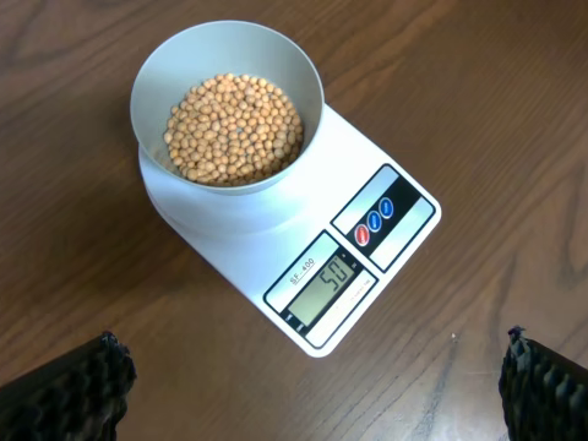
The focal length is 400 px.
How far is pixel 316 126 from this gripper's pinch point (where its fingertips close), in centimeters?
18.3

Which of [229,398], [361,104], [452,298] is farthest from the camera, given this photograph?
[361,104]

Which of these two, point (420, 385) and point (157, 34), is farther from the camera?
point (157, 34)

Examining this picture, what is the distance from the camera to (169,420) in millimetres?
278

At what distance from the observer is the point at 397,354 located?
0.952ft

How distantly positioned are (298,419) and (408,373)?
86 millimetres

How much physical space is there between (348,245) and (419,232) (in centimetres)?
5.7

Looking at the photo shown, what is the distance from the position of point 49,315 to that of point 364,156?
0.261 meters

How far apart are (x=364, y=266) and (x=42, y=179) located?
0.261 meters

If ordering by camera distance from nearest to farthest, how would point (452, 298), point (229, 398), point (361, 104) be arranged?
point (229, 398) → point (452, 298) → point (361, 104)

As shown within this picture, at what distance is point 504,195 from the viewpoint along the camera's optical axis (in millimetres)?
325

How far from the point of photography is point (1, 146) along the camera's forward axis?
1.089 ft

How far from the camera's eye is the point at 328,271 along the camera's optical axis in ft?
0.946

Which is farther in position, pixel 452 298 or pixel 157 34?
pixel 157 34

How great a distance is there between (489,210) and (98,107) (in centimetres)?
33.8

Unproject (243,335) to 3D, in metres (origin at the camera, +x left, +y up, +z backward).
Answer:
(0.037, -0.084, -0.294)

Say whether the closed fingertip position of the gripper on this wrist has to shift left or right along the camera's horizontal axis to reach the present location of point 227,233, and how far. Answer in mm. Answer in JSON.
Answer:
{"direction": "left", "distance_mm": 51}

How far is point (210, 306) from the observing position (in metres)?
0.299

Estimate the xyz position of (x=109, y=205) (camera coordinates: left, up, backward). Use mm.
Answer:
(144, 12, -319)

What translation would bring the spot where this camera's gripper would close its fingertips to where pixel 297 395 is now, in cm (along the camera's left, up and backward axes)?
(0.2, -9.0, -18.7)

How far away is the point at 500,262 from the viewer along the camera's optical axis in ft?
1.016

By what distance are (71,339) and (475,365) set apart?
0.969 ft

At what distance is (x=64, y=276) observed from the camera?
304 mm

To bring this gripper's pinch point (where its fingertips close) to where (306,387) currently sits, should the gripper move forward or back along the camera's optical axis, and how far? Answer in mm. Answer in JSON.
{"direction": "forward", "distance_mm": 189}

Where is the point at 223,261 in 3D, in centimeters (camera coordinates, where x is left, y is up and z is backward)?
(4.9, -2.9, -28.5)

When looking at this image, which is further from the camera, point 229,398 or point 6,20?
point 6,20

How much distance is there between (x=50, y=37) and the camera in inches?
14.21
